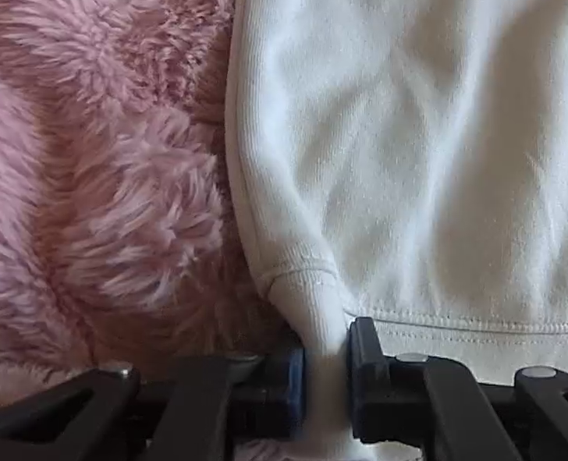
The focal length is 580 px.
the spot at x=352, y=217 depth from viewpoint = 0.179 m.
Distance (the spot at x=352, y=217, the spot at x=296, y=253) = 0.032 m.
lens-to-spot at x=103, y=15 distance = 0.163 m.
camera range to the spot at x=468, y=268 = 0.183 m.
